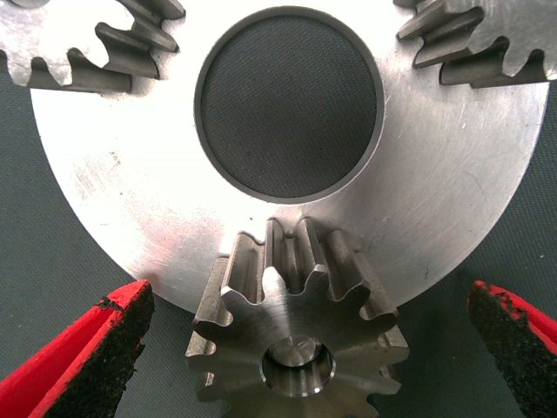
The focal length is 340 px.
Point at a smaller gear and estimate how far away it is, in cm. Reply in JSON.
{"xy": [488, 43], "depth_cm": 6.0}
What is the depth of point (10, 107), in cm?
9.4
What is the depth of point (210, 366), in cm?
7.8
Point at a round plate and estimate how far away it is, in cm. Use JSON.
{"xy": [422, 199], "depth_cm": 9.6}
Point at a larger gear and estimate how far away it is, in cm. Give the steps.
Location: (297, 337)
Edges: (195, 318), (395, 318)
Size in pixels = 395 − 195 = 200 px
True size ≈ 4.5 cm
Distance from the camera = focal length × true size / size in pixels = 340 × 4.5 / 200 = 7.7 cm
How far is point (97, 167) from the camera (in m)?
0.09
